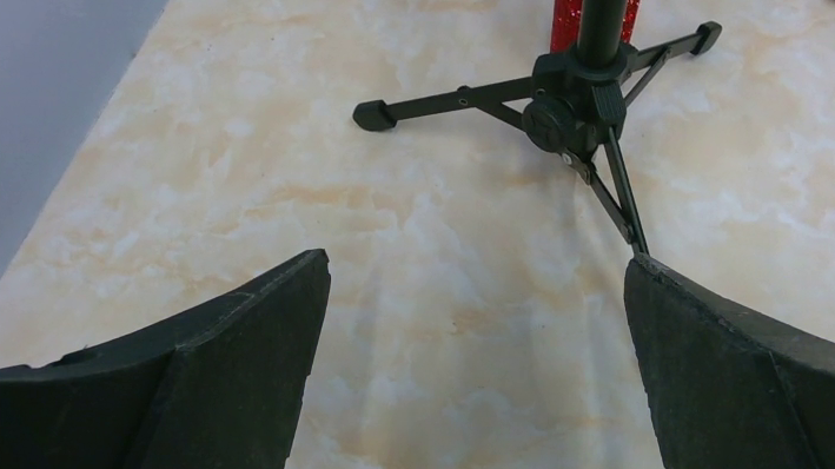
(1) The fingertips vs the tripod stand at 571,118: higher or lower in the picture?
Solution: Lower.
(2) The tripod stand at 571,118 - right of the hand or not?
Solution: Yes.
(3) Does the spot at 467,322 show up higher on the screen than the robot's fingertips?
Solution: No.
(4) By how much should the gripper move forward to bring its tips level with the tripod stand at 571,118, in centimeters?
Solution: 6.2 centimeters.
